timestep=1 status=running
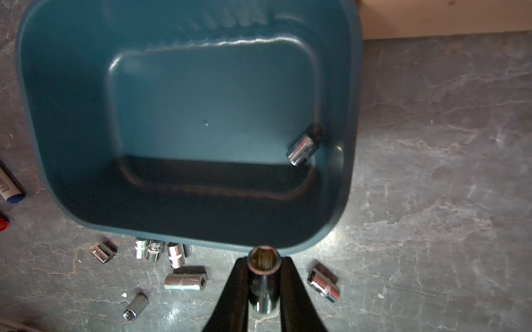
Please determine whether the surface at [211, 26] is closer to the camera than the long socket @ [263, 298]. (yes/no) No
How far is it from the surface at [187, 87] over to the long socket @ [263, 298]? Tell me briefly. Estimated: 17.7 cm.
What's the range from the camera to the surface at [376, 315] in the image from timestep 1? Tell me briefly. Roughly 19.1 cm from the viewpoint.
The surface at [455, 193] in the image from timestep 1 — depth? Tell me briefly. Around 15.7 cm.
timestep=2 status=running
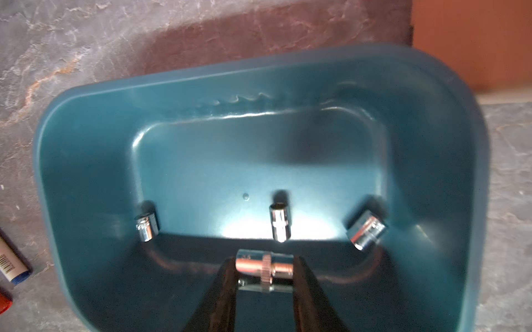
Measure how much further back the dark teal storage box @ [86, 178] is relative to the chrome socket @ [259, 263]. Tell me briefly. 5.5 cm.
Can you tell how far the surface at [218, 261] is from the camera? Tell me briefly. Maybe 17.7 cm.
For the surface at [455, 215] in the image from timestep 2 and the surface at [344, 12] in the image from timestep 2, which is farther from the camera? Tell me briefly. The surface at [344, 12] in the image from timestep 2.
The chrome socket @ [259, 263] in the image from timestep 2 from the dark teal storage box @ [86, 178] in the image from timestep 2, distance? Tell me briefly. ~14.8 cm
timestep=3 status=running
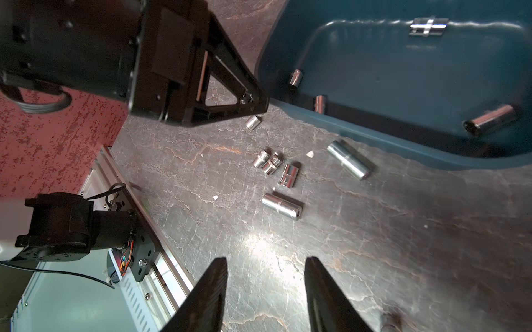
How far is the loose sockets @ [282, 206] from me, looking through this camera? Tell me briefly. The camera is 22.1 cm from the loose sockets @ [282, 206].
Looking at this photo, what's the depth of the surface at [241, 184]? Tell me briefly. About 27.6 cm.
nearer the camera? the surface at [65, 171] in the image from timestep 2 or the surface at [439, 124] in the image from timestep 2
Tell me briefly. That's the surface at [439, 124] in the image from timestep 2.
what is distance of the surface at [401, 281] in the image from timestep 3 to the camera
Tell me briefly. It's roughly 16.7 cm from the lens.
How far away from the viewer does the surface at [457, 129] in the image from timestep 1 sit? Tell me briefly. That's 14.8 cm.
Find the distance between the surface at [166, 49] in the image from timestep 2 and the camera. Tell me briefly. It's roughly 16.1 cm from the lens.
